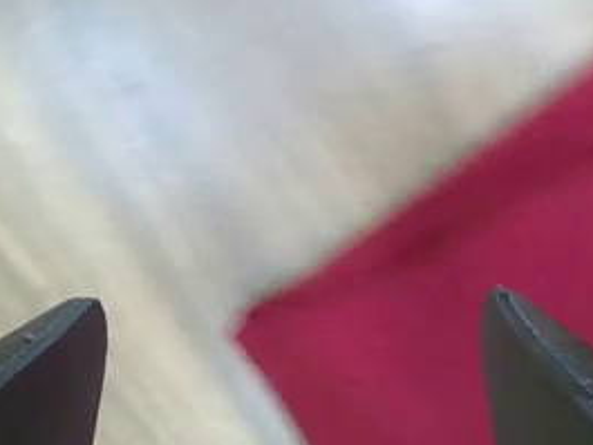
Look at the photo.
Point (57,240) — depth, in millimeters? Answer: The camera is 271 mm from point (57,240).
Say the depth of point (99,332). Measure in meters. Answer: It's 0.148 m away.
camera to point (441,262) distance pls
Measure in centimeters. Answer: About 25.4 cm.
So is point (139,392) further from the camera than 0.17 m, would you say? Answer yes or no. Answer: yes
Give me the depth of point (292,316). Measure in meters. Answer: Around 0.264 m.
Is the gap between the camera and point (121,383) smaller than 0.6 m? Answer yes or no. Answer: yes
